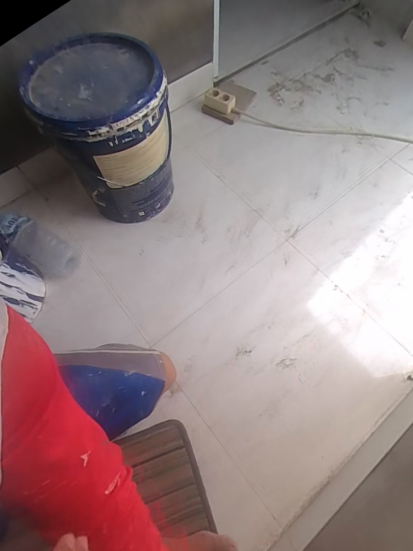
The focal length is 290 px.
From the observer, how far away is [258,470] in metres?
0.639

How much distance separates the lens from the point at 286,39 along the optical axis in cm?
131.3

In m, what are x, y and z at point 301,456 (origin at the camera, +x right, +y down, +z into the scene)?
(0.211, 0.403, 0.646)

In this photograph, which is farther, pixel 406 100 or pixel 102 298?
pixel 406 100

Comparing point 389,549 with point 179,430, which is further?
point 179,430

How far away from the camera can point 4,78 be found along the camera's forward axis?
59.5 centimetres

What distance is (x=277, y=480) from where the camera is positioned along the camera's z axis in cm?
62.9

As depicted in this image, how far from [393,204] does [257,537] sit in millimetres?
965

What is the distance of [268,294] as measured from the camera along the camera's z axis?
2.605 ft

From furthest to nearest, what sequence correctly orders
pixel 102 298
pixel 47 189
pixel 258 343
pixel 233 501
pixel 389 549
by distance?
pixel 47 189 > pixel 102 298 > pixel 258 343 > pixel 233 501 > pixel 389 549

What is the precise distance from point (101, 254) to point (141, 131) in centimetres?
38.9

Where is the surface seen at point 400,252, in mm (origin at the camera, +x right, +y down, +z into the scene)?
(573, -69, 856)

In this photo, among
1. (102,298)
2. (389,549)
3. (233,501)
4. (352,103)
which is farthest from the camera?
(352,103)

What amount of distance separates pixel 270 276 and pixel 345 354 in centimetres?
27.4

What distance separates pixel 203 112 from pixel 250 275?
0.710 meters

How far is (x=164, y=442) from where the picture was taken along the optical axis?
0.659 meters

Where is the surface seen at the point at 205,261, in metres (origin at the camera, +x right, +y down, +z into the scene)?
(-0.004, -0.041, 0.850)

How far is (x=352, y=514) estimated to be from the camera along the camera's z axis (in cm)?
48.4

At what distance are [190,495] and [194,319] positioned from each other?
1.264 ft

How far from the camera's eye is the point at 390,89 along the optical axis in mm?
1125

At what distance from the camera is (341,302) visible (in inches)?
31.32

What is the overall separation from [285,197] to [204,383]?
61.1 cm

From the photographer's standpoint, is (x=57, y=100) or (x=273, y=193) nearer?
(x=57, y=100)
